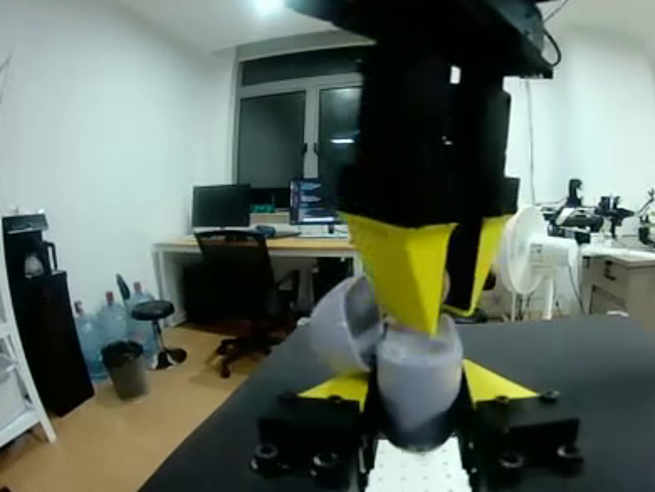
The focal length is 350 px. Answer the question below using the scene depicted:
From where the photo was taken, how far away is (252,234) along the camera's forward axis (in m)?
1.859

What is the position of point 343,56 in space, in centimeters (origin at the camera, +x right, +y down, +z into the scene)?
(6.5, -168.6, 285.1)

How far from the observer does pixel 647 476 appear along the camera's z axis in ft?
0.528

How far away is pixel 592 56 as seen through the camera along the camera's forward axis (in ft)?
6.496

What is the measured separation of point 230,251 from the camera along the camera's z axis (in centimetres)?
188.2

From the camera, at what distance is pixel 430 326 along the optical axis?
8.9 centimetres

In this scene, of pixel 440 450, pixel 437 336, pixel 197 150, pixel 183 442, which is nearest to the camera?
pixel 437 336

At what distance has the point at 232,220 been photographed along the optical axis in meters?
2.760

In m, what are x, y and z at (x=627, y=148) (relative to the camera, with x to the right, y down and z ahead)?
(2.334, -0.787, 1.980)

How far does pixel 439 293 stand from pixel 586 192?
2.882 metres

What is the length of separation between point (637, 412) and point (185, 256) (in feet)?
10.192

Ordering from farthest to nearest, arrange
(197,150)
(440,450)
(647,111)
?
(197,150) > (647,111) > (440,450)

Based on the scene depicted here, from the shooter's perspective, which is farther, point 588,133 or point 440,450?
point 588,133

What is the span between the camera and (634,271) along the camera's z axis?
1054 millimetres

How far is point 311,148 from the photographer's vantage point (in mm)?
3022

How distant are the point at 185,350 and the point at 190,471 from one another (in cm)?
231.6

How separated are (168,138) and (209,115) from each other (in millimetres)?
625

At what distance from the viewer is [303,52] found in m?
2.964

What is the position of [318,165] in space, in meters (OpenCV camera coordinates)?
(-0.094, -0.691, 3.020)

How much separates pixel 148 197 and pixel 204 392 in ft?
5.018

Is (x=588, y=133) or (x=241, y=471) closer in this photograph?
(x=241, y=471)

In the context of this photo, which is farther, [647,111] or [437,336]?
[647,111]

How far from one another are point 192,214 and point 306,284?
1.185m
